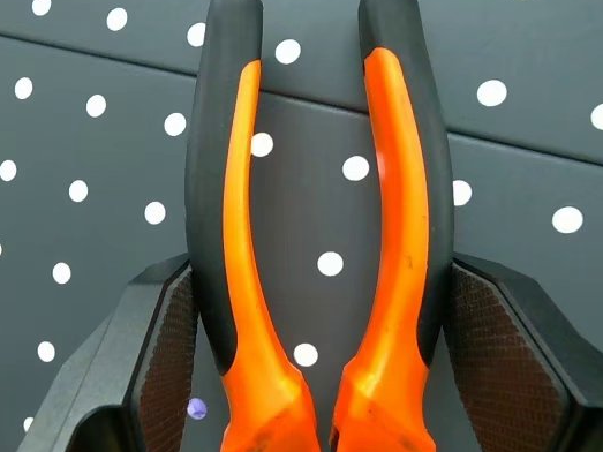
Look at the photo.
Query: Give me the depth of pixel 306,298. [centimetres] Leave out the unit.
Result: 11.4
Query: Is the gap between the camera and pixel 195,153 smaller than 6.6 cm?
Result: No
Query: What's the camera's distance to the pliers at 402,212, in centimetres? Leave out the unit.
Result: 8.6
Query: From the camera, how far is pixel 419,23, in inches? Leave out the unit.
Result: 3.8
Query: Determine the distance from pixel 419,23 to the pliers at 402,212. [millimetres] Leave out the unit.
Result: 41
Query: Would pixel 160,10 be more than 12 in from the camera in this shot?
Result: No
